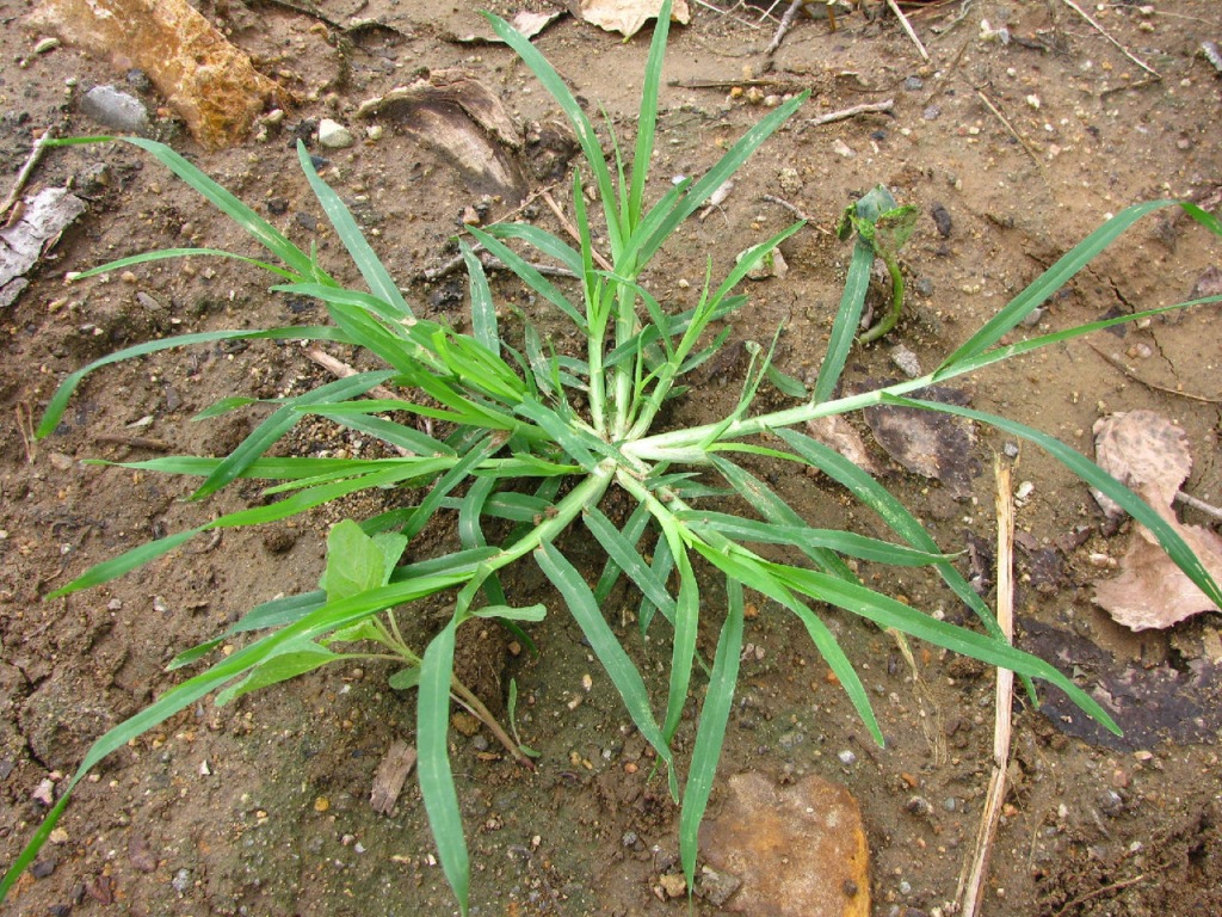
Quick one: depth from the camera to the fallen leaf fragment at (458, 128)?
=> Approximately 27.2 cm.
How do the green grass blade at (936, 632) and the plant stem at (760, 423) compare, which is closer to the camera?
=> The green grass blade, it seems.
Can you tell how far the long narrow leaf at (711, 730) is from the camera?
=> It's about 18.4 cm away.
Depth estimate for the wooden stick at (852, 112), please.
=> It's 28.4 cm away.
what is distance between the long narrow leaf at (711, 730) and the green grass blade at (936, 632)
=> I get 4.1 cm.
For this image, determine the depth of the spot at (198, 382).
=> Roughly 24.4 cm.
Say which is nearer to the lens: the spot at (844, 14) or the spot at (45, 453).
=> The spot at (45, 453) is nearer.
